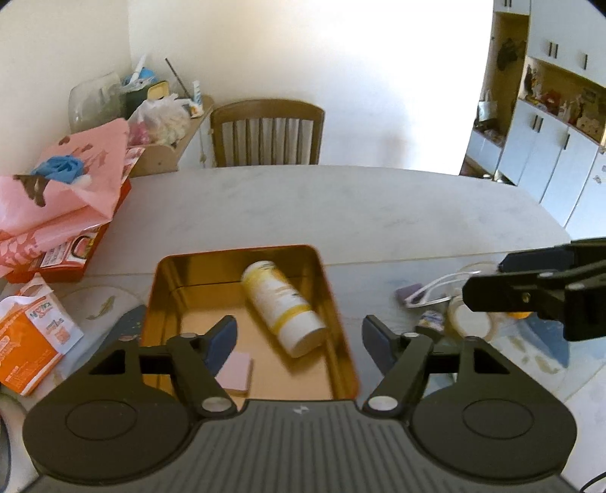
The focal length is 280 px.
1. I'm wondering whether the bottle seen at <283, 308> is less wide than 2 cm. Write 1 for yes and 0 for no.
0
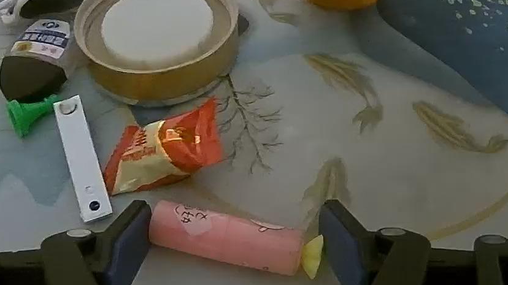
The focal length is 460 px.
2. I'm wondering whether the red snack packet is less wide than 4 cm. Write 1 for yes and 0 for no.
1
